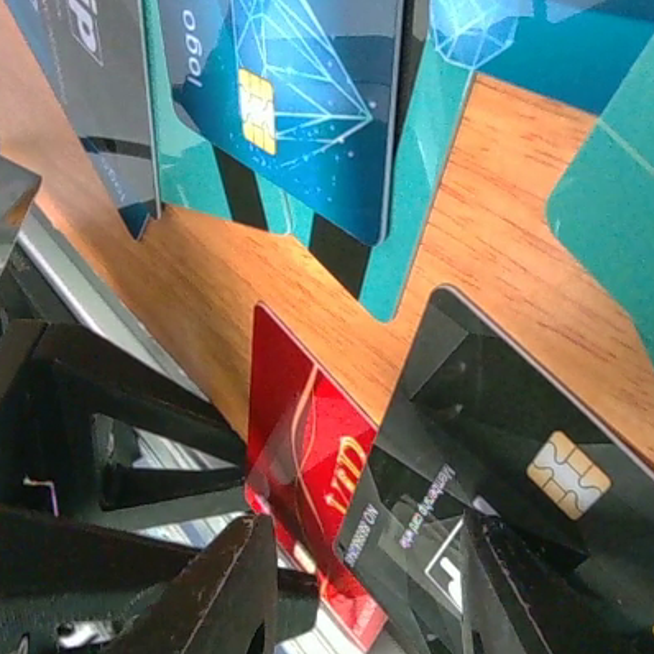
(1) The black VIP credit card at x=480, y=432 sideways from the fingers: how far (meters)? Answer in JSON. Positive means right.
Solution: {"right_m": 0.015}
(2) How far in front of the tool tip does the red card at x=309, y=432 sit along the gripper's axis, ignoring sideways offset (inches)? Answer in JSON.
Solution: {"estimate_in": 1.4}
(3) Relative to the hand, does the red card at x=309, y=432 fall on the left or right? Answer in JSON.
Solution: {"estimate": "left"}
